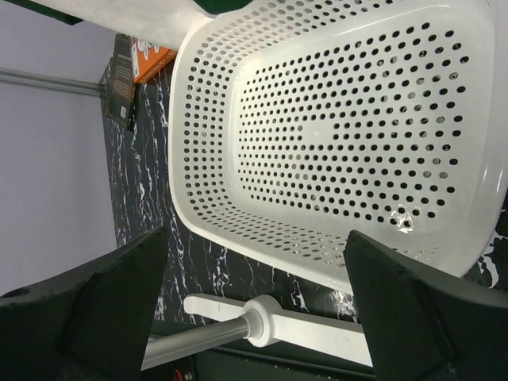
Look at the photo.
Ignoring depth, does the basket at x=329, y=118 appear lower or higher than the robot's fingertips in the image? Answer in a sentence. In the image, the basket at x=329, y=118 appears higher than the robot's fingertips.
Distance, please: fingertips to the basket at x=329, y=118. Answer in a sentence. The separation between the fingertips and the basket measures 207 mm.
